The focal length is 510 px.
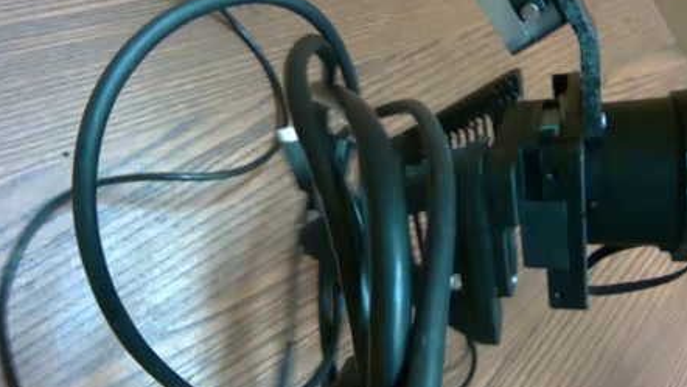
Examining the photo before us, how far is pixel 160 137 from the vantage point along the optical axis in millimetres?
353

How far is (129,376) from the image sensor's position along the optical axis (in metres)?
0.300

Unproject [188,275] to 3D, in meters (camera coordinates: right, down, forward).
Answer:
(-0.097, 0.053, 0.332)

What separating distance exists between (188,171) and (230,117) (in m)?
0.053

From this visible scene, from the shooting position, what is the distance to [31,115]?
0.324 m

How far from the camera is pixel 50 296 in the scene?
29.7 centimetres

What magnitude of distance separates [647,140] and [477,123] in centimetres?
10.1

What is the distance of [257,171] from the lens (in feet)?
1.232

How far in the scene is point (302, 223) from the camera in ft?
1.240

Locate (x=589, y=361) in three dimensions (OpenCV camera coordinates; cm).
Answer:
(23.8, 16.2, 46.1)

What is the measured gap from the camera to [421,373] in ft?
0.231

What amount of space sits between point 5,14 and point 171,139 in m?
0.121

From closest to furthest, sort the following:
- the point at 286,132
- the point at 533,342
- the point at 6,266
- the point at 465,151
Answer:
the point at 465,151
the point at 6,266
the point at 286,132
the point at 533,342

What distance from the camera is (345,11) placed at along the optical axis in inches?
18.20

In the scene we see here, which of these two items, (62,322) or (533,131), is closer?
(533,131)

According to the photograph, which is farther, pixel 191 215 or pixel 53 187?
pixel 191 215

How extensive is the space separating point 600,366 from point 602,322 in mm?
44

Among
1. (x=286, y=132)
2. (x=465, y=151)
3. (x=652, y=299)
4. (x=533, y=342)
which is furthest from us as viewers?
(x=652, y=299)

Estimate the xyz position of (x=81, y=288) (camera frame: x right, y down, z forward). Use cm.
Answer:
(-15.0, 5.5, 30.5)

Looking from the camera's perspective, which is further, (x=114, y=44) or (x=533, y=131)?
(x=114, y=44)

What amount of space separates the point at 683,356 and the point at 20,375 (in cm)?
61.0

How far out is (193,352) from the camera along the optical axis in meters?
0.318

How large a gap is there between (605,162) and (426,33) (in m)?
0.365
